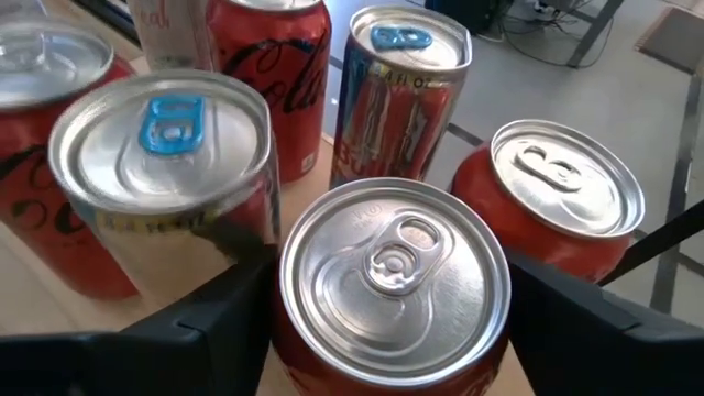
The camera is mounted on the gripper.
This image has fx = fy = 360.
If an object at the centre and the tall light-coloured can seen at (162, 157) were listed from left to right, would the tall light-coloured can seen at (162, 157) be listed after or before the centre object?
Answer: before
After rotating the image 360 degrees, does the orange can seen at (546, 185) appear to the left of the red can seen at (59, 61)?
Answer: no
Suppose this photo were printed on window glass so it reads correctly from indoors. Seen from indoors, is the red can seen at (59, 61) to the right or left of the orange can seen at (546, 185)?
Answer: left
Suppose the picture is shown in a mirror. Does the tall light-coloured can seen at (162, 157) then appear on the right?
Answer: yes
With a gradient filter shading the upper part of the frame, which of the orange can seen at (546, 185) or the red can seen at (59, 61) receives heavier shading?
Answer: the red can
